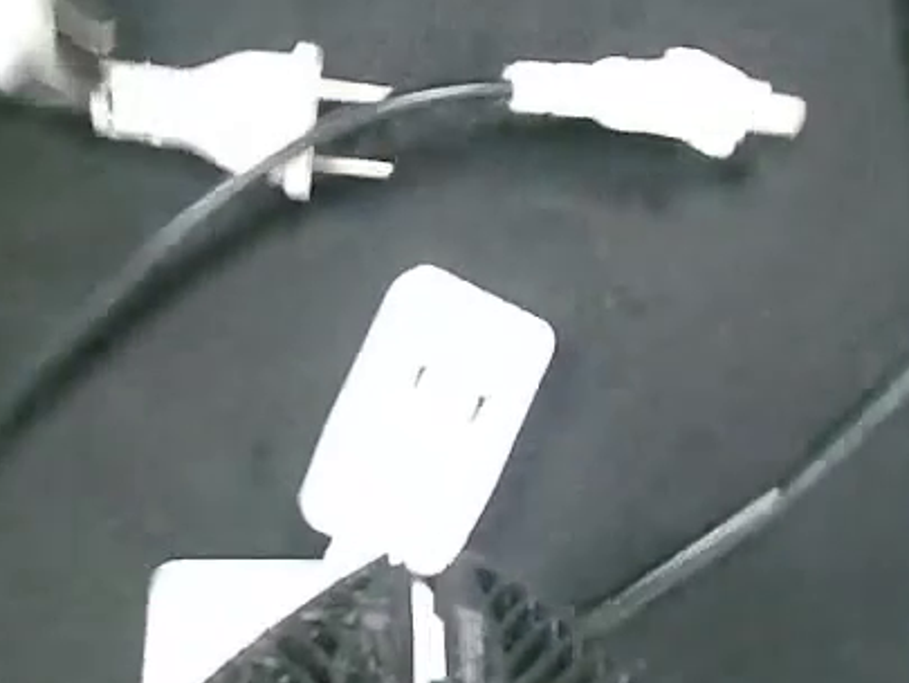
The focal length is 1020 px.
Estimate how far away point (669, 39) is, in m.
0.198
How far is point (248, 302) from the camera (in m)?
0.193
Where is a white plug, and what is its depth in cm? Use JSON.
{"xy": [690, 95], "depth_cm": 18.8}
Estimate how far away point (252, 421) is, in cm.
19.7
